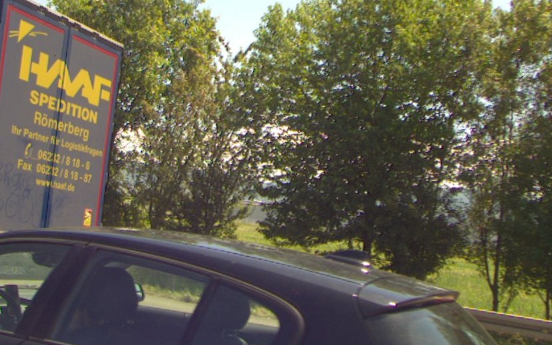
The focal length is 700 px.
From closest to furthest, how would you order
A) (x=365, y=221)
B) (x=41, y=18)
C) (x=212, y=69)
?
(x=41, y=18) → (x=365, y=221) → (x=212, y=69)

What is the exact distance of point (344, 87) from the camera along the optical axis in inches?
741

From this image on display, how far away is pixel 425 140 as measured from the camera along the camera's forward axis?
18.1 m

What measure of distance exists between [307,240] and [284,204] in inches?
47.8

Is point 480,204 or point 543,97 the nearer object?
point 543,97

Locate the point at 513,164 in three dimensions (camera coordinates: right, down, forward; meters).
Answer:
(5.10, -0.14, 16.12)

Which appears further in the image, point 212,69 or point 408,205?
point 212,69

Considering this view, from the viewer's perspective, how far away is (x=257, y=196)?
19985mm

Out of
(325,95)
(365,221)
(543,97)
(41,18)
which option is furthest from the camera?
(325,95)

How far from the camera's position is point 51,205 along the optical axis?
8.18 m

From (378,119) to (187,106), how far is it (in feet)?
26.6

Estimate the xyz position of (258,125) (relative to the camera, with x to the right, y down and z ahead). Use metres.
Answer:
(-0.53, -1.26, 19.83)

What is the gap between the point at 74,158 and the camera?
8560 millimetres

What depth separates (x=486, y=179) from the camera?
16.6 metres

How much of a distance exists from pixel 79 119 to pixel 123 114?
3.15 ft

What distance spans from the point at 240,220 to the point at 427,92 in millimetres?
7018

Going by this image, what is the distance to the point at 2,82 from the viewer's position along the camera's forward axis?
27.0ft

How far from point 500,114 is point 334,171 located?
4.13 metres

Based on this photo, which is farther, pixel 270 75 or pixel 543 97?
pixel 270 75

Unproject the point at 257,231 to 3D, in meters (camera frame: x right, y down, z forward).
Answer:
(-0.54, 1.62, 19.96)

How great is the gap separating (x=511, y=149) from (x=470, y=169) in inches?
90.3

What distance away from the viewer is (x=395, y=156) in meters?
18.3

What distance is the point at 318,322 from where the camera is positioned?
256 centimetres
